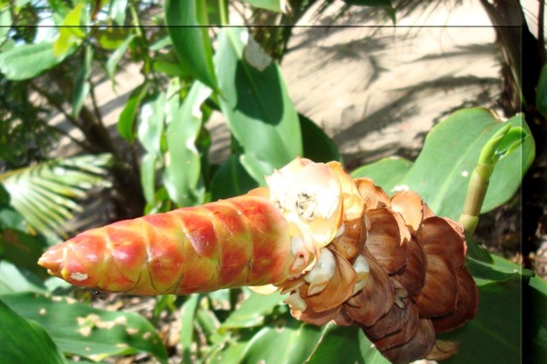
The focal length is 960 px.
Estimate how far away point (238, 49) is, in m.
0.550
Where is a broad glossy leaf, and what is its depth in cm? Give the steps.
Position in the image: (88, 326)
Endpoints: (1, 298), (166, 351)
Apparent size = sqrt((166 - 1)^2 + (351 - 298)^2) = 173 px
Physical size: about 10.7 cm
Distance from the camera = focal length * physical size / apparent size = 960 * 10.7 / 173 = 59.4 cm
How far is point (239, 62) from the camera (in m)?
0.552
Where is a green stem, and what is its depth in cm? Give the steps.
Position in the image: (481, 181)
Endpoints: (466, 237), (508, 123)
Apparent size = sqrt((508 - 466)^2 + (237 - 123)^2) = 121 px
Physical size: about 5.0 cm
Distance from the camera = focal length * physical size / apparent size = 960 * 5.0 / 121 = 39.7 cm
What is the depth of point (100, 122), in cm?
85.1
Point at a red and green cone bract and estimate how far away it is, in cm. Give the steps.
Position in the image: (297, 257)
Endpoints: (50, 249), (467, 272)
Apparent size = sqrt((467 - 50)^2 + (272 - 249)^2) = 418 px
Physical size: about 14.9 cm
Distance from the camera = focal length * physical size / apparent size = 960 * 14.9 / 418 = 34.2 cm
